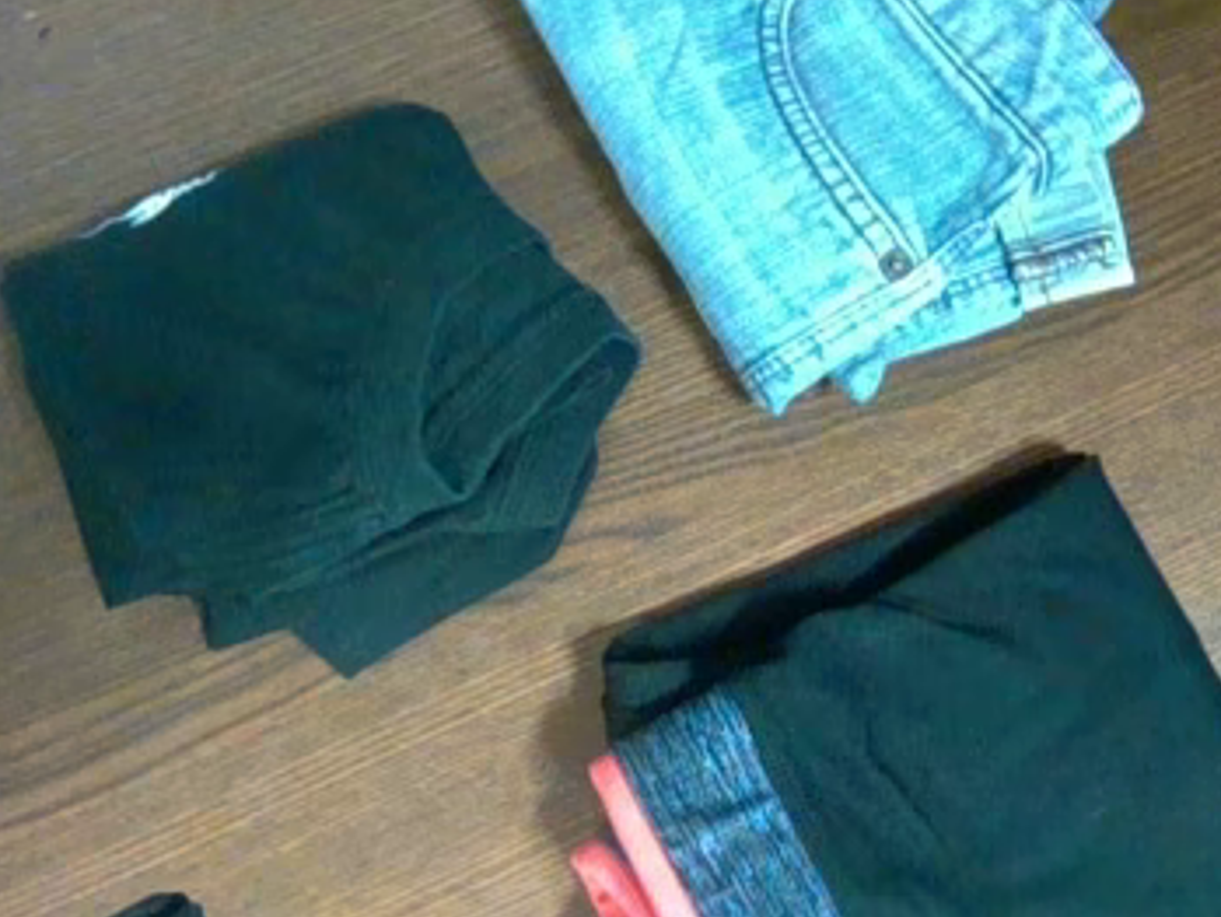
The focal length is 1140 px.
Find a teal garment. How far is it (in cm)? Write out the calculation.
Position in the image: (327, 358)
Opposite edges: (79, 519), (573, 279)
Apparent size = √((573 − 79)² + (519 − 279)²) = 549 px
Physical size ≈ 16.2 cm
Distance from the camera = focal length × physical size ÷ apparent size = 1140 × 16.2 ÷ 549 = 33.6 cm
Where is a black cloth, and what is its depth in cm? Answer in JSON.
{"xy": [1019, 771], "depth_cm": 33.5}
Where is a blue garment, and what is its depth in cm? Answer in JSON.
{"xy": [855, 89], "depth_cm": 35.0}
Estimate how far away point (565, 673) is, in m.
0.355
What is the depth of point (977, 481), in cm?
37.2
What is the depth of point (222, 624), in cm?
34.4
